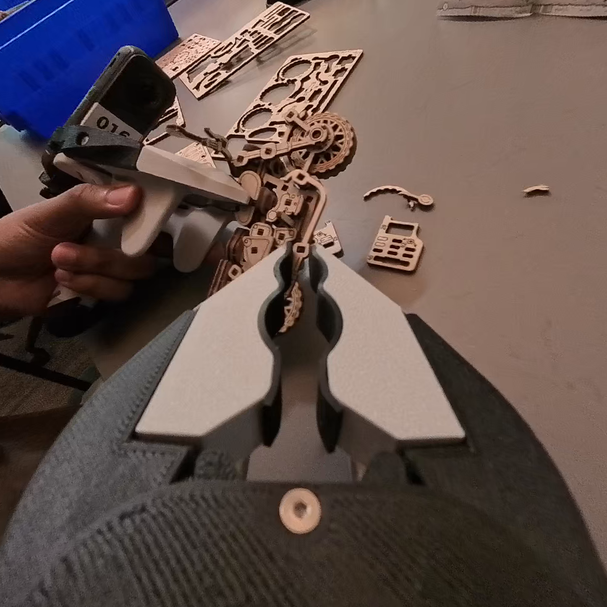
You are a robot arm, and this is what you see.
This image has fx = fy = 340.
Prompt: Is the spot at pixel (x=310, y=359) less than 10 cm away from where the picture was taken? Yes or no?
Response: no

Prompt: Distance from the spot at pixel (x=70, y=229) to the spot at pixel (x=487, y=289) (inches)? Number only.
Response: 9.3

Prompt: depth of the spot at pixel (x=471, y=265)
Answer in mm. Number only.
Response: 182

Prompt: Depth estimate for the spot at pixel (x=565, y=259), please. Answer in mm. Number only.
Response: 168

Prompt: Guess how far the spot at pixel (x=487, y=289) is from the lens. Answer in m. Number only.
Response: 0.173

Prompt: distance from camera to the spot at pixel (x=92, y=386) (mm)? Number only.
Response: 1059

